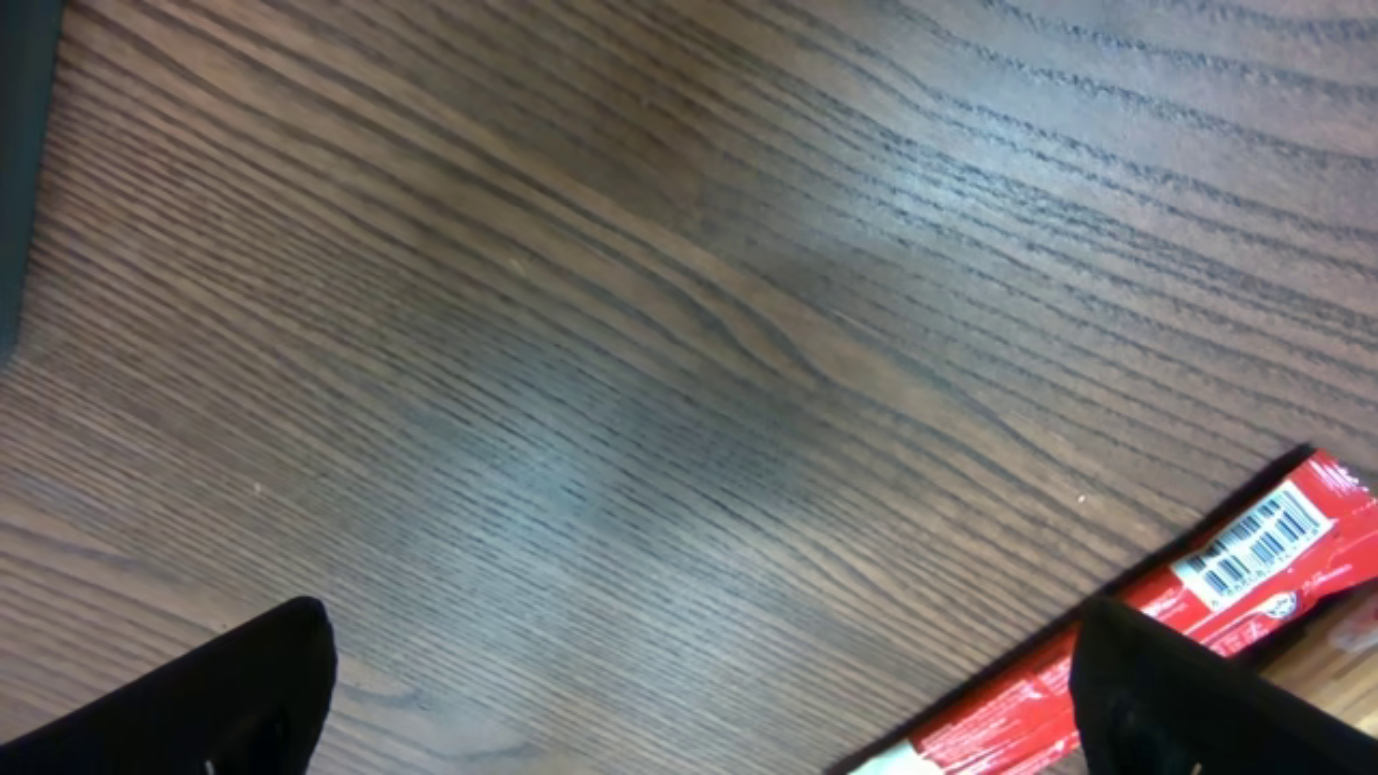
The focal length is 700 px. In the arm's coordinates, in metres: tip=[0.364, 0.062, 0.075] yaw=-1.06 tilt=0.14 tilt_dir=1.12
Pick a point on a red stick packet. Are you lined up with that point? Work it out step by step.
Red stick packet: pixel (1295, 552)
Where the gripper would land: (715, 414)
Error right in the picture ≈ 0.141 m
Error up in the picture ≈ -0.027 m
Picture right, in the arm's axes = (cos(yaw), sin(yaw)) = (cos(-1.06), sin(-1.06)) = (0.489, -0.872)
Picture up, in the arm's axes = (-sin(yaw), cos(yaw)) = (0.872, 0.489)
Move = error right * picture right + error up * picture up = 0.141 * (0.489, -0.872) + (-0.027) * (0.872, 0.489) = (0.045, -0.136) m
New position = tip + move = (0.364, 0.062) + (0.045, -0.136) = (0.409, -0.074) m
Distance to move = sqrt(0.045^2 + (-0.136)^2) = 0.143 m
Lined up (within 0.02 m)? 0.143 >= 0.02, so no
